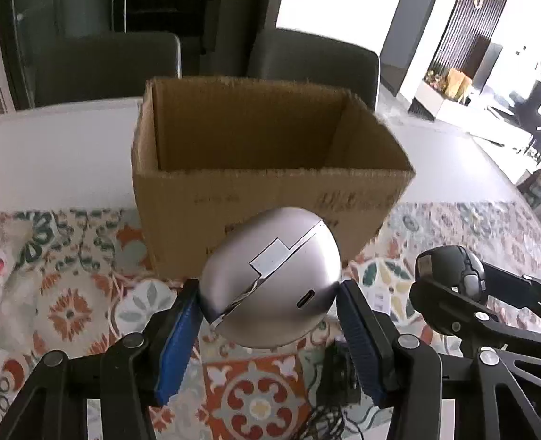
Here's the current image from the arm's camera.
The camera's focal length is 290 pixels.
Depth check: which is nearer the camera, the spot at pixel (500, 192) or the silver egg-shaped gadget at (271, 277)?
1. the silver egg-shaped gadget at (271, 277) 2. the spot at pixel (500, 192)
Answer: 1
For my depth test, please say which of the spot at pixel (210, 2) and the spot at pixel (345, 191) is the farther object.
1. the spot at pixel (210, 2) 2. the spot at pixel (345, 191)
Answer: 1
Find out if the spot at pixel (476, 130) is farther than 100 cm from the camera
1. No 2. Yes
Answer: 2
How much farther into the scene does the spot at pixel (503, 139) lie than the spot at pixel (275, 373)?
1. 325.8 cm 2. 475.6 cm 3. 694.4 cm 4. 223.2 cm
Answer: 4
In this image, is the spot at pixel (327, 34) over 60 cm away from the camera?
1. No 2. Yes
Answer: 2
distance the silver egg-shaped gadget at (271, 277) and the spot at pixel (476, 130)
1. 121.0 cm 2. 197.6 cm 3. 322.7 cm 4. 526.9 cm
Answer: 3
